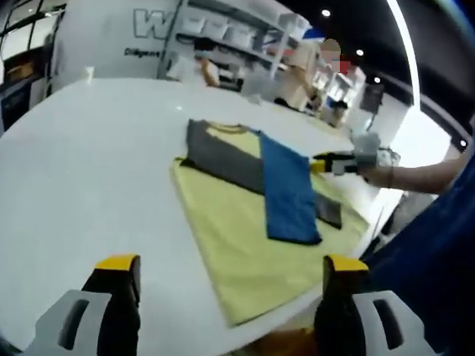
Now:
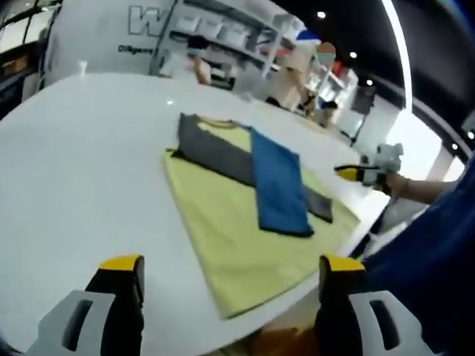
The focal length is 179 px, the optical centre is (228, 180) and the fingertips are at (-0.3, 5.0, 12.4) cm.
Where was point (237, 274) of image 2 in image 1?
[245, 283]
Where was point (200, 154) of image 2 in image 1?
[210, 161]
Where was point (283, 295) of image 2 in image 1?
[290, 302]
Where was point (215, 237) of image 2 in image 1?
[224, 247]
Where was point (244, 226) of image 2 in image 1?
[253, 235]
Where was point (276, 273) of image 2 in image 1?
[284, 281]
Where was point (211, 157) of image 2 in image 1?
[220, 164]
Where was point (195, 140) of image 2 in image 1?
[203, 147]
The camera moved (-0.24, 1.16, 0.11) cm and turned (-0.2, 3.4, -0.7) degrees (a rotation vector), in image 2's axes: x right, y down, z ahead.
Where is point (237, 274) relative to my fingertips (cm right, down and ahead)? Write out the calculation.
In image 1: (245, 283)
Lens distortion: too large to triangulate
Depth ≈ 15.8 cm
Right of the camera ≈ 0.9 cm
Down from the camera ≈ 9.2 cm
Offset = (right, down, depth) − fingertips = (0.9, 9.2, 15.8) − (-0.3, 5.0, 12.4) = (1.2, 4.2, 3.4) cm
If I closed now, would that point be between the fingertips? no
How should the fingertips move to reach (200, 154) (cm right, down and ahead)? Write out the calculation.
In image 1: (210, 161)
Lens distortion: small
Without the rotation = (210, 161) rotated by (0.2, -3.4, 0.7) degrees = (199, 160)
Disparity in y = 160 − 154 = 6 px, too small to triangulate
Depth ≈ 30.3 cm
Right of the camera = (x − centre x) × depth / focal length = (200 − 228) × 30.3 / 179 = -4.7 cm
Down from the camera = (y − centre y) × depth / focal length = (154 − 180) × 30.3 / 179 = -4.4 cm
Offset = (right, down, depth) − fingertips = (-4.7, -4.4, 30.3) − (-0.3, 5.0, 12.4) = (-4.4, -9.4, 17.9) cm
If I closed now, would that point be between the fingertips? no
